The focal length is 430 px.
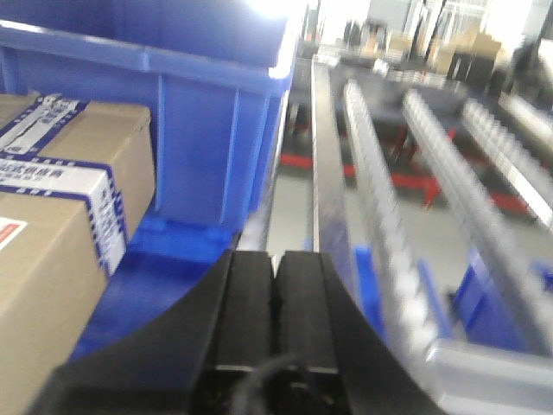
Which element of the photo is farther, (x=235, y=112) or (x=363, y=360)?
(x=235, y=112)

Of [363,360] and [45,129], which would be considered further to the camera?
[45,129]

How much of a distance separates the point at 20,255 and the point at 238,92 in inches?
7.84

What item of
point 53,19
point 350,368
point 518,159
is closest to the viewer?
point 350,368

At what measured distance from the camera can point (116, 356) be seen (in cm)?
6.6

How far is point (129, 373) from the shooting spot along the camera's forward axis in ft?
0.202

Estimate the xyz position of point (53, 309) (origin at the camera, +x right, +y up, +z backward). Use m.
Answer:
(-0.124, -0.070, -0.251)

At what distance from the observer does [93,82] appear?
36.0 cm

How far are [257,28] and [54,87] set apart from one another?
0.443 metres

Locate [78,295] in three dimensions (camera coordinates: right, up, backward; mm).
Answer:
(-124, -70, -283)

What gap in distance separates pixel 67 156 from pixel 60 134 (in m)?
0.030

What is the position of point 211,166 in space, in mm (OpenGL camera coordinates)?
(-52, 21, -401)

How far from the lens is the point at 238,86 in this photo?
13.39 inches

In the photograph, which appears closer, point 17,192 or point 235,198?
point 17,192

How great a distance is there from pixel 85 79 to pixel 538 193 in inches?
28.34

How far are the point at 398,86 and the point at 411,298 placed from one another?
0.707 metres

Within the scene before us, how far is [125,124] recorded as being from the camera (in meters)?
0.348

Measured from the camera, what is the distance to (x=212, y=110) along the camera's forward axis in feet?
1.204

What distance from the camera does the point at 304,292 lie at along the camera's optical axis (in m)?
0.096

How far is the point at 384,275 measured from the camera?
0.460m

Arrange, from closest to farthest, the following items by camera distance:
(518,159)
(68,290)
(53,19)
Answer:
(68,290) → (53,19) → (518,159)

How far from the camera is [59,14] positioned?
0.590 meters

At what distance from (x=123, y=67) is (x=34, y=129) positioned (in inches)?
3.30
